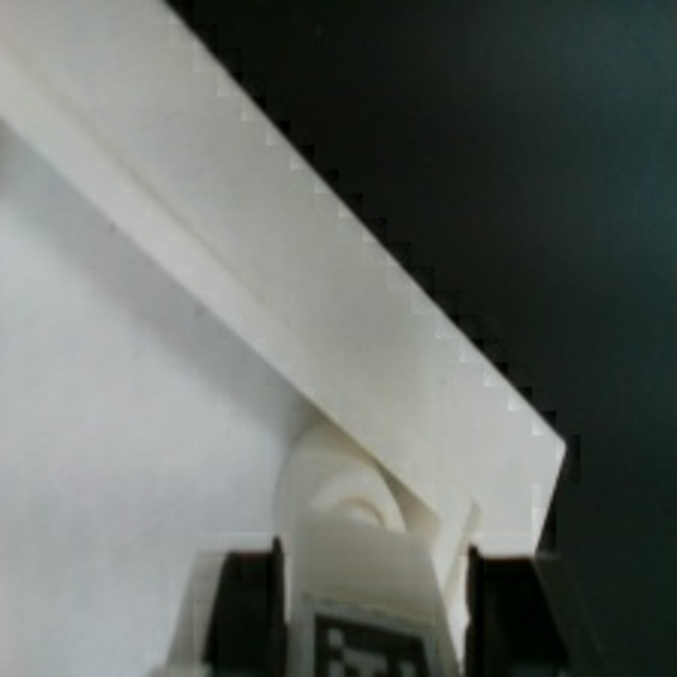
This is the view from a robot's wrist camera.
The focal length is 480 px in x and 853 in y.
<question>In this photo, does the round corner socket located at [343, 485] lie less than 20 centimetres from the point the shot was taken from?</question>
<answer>Yes</answer>
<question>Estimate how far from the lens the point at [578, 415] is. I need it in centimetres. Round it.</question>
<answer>17 centimetres from the camera.</answer>
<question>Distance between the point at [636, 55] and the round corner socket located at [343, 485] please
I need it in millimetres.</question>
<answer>They're about 125 millimetres apart.</answer>
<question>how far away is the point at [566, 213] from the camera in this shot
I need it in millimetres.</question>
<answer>That's 157 millimetres.</answer>
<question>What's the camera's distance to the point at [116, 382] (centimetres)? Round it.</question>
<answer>Estimated at 13 centimetres.</answer>
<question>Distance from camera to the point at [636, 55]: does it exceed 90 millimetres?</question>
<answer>Yes</answer>
